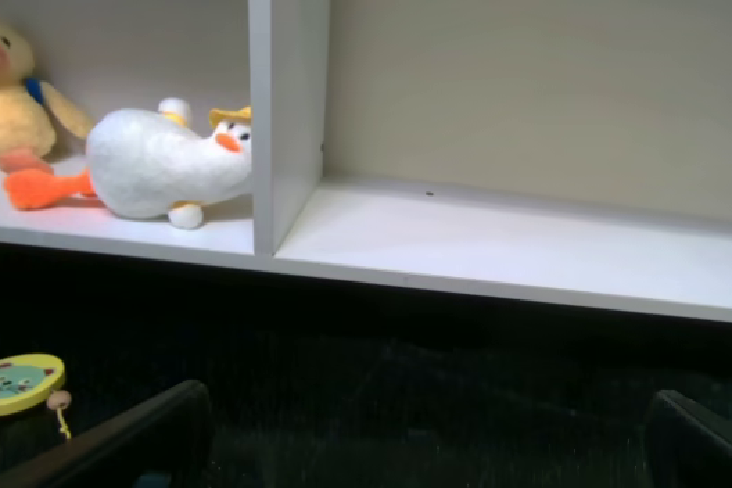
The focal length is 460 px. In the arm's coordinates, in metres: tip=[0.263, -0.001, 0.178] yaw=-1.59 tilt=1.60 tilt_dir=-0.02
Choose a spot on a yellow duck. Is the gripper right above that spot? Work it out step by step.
Yellow duck: pixel (22, 137)
Going straight down, the gripper lands: below the image
Gap right in the image ≈ -0.326 m
Gap up in the image ≈ 0.281 m
Image right, in the arm's axes = (cos(yaw), sin(yaw)) = (cos(-1.59), sin(-1.59)) = (-0.019, -1.000)
Image up, in the arm's axes = (-sin(yaw), cos(yaw)) = (1.000, -0.019)
Move = gap right × image right + gap up × image up = -0.326 × (-0.019, -1.000) + 0.281 × (1.000, -0.019) = (0.287, 0.321) m
Target = tip + move = (0.263, -0.001) + (0.287, 0.321) = (0.550, 0.320) m
Distance to move = √(0.287² + 0.321²) = 0.431 m
Lined up (within 0.02 m)? 0.431 ≥ 0.02, so no
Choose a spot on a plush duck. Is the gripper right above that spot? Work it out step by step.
Plush duck: pixel (164, 172)
Going straight down, the gripper lands: below the image
Gap right in the image ≈ -0.175 m
Gap up in the image ≈ 0.210 m
Image right, in the arm's axes = (cos(yaw), sin(yaw)) = (cos(-1.59), sin(-1.59)) = (-0.019, -1.000)
Image up, in the arm's axes = (-sin(yaw), cos(yaw)) = (1.000, -0.019)
Move = gap right × image right + gap up × image up = -0.175 × (-0.019, -1.000) + 0.210 × (1.000, -0.019) = (0.213, 0.171) m
Target = tip + move = (0.263, -0.001) + (0.213, 0.171) = (0.476, 0.170) m
Distance to move = √(0.213² + 0.171²) = 0.273 m
Lined up (within 0.02 m)? 0.273 ≥ 0.02, so no
